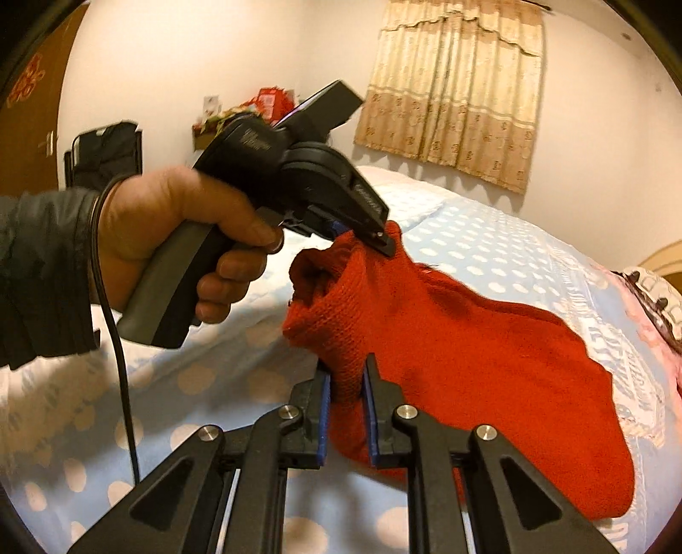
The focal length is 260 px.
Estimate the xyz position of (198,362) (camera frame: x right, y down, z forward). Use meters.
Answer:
(-0.120, 0.056, 0.188)

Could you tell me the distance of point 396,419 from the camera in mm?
73

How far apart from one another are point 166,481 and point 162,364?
0.561 ft

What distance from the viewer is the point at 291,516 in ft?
0.349

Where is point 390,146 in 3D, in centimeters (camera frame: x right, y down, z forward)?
(39.7, -126.8, 197.6)

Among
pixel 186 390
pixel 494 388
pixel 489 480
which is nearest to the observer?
pixel 489 480

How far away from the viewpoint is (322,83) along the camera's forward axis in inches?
79.63

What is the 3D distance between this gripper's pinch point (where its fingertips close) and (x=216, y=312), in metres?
0.080

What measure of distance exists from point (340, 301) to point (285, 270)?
0.235 m

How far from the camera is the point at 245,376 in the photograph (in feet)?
0.609

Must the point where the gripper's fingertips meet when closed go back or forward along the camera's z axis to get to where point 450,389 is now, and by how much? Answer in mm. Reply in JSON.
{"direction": "forward", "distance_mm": 57}

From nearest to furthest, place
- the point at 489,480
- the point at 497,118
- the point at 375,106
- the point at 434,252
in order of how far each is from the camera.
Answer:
the point at 489,480, the point at 434,252, the point at 497,118, the point at 375,106

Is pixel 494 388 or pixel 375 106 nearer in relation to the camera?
pixel 494 388

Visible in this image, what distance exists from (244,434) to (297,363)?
13.6 centimetres

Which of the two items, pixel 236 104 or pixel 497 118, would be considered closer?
pixel 497 118

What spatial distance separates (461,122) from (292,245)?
6.490ft

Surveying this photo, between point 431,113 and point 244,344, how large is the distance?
221.9 centimetres

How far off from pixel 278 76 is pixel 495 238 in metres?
2.626

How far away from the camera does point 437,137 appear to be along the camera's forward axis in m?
1.715

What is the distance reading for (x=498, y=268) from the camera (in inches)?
17.30

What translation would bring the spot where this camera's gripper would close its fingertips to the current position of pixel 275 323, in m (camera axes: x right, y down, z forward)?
(-0.066, -0.008, 0.112)

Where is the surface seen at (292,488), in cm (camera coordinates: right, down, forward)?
(-3.1, 11.6, 12.2)

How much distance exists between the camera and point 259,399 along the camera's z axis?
0.171 m

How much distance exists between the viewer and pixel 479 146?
1595 millimetres

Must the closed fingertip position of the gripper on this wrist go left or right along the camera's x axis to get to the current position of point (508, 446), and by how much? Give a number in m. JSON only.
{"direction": "right", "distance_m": 0.046}

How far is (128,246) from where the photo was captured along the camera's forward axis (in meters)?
0.095

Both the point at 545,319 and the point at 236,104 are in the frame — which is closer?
the point at 545,319
